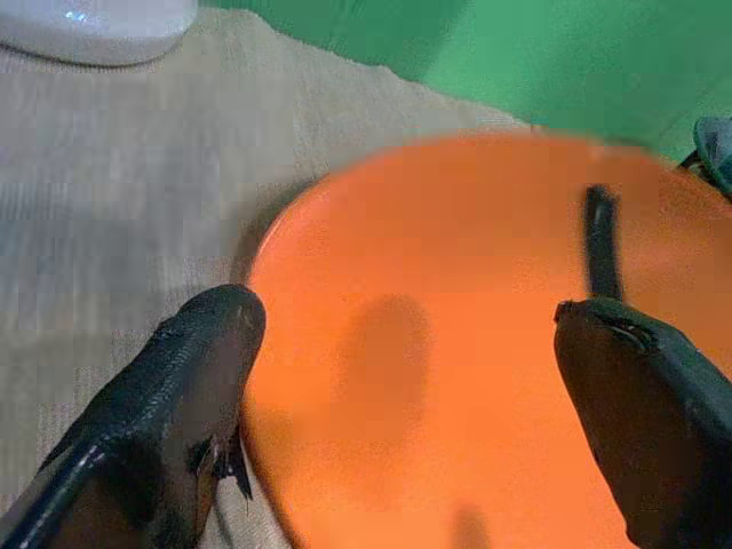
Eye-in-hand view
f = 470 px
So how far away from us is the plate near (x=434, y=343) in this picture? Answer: 14.4 centimetres
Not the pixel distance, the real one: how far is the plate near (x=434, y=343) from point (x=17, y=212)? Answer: 12.2 centimetres
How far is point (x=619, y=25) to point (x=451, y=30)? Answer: 14.3 centimetres
